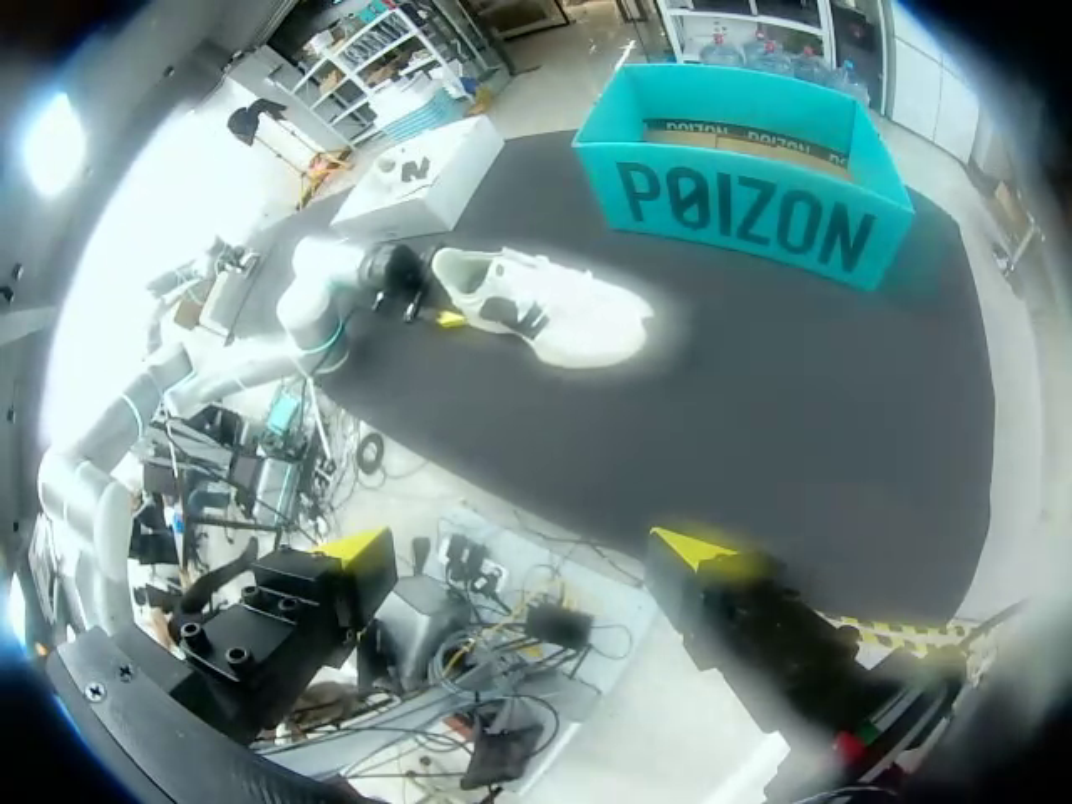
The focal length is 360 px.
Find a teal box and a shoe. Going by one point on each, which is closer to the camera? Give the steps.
Teal box: at (791, 213), depth: about 25.9 cm
Shoe: at (582, 322), depth: about 36.4 cm
Depths: 25.9 < 36.4
Closer: teal box
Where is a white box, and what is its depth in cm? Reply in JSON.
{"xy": [386, 208], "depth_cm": 58.9}
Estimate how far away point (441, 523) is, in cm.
125.5
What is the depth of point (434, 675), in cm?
83.3
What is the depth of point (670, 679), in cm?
75.9
